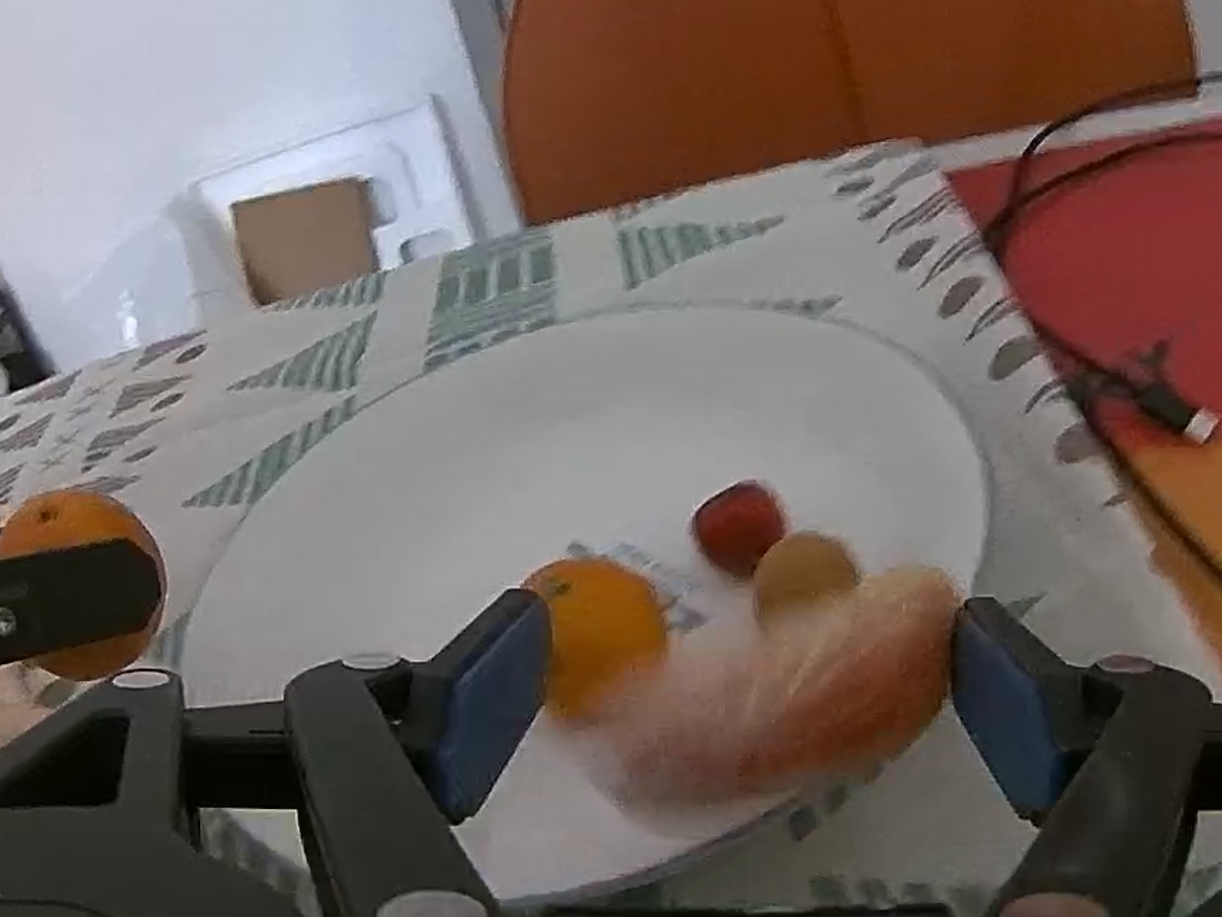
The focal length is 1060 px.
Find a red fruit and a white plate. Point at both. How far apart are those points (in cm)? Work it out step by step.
Red fruit: at (742, 521), depth ≈ 26.2 cm
White plate: at (576, 437), depth ≈ 31.8 cm
Gap in the image plane ≈ 5.3 cm
Depth gap = 31.8 − 26.2 = 5.6 cm
Straight-line distance = √(gap in the image plane² + depth gap²) = √(5.3² + 5.6²) = 7.7 cm
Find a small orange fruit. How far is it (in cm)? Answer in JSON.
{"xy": [57, 521], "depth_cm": 18.1}
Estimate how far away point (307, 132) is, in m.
1.620
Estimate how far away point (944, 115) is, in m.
0.736
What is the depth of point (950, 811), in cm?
20.2
